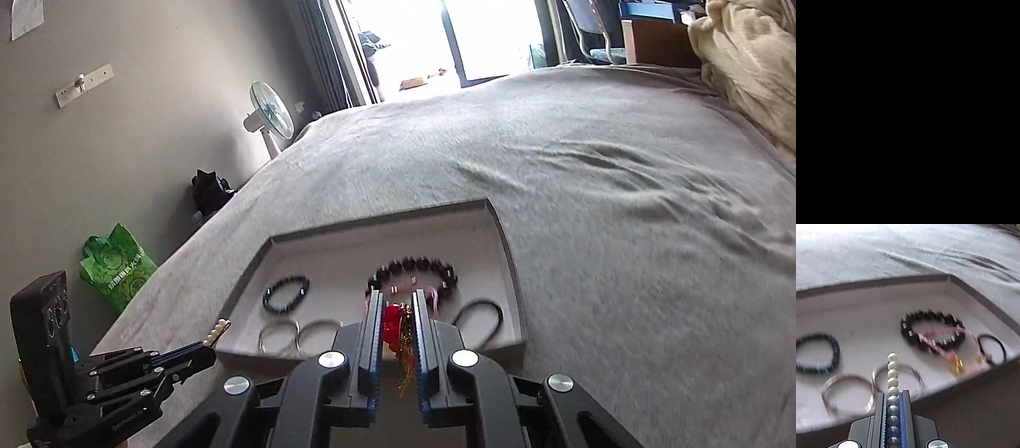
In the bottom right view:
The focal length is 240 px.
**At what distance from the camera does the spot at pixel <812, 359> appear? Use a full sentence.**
Along the camera's viewing axis, the spot at pixel <812, 359> is 236 mm out.

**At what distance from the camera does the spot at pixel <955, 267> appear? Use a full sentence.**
Along the camera's viewing axis, the spot at pixel <955, 267> is 512 mm out.

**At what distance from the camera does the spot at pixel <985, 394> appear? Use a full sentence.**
Along the camera's viewing axis, the spot at pixel <985, 394> is 244 mm out.

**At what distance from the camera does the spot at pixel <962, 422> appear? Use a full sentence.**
Along the camera's viewing axis, the spot at pixel <962, 422> is 211 mm out.

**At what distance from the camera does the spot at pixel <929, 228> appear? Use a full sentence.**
Along the camera's viewing axis, the spot at pixel <929, 228> is 757 mm out.

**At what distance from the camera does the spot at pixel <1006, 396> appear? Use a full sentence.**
Along the camera's viewing axis, the spot at pixel <1006, 396> is 248 mm out.

